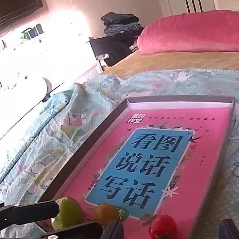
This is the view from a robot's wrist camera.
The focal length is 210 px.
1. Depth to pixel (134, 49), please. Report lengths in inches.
around 73.3 inches
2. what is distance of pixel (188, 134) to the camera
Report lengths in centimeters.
around 31.1 centimeters
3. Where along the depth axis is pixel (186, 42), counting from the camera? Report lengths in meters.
around 0.740 meters
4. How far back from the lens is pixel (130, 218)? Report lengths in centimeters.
around 22.5 centimeters
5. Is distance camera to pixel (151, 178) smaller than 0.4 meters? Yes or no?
yes
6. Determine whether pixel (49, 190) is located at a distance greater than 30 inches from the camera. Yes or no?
no
